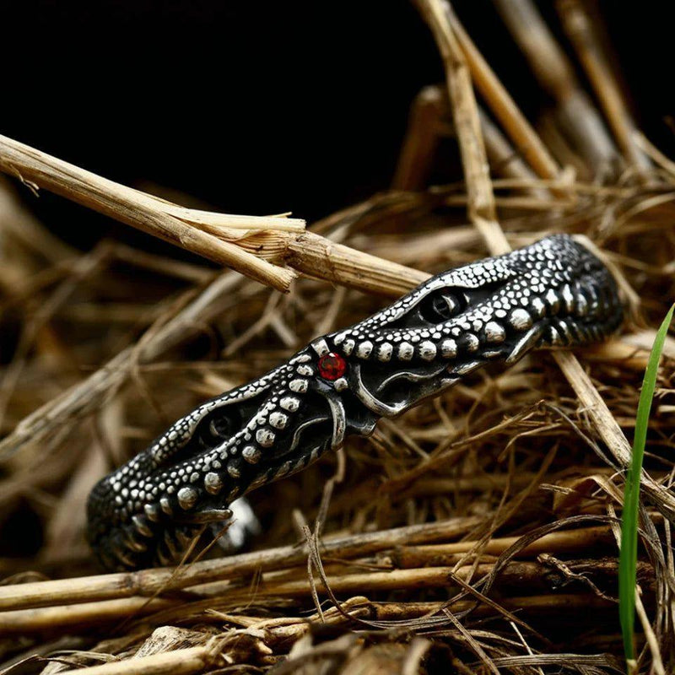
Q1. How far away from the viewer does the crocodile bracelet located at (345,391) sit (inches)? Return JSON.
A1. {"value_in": 4.9}

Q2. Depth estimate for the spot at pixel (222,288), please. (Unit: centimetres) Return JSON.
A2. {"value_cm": 16.5}

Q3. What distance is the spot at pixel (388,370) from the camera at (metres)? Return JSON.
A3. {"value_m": 0.123}

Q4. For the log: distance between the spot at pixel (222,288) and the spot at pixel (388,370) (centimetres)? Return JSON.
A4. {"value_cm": 4.9}

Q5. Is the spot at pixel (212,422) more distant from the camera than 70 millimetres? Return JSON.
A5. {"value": true}

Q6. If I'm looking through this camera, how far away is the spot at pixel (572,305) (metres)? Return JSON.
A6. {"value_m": 0.130}

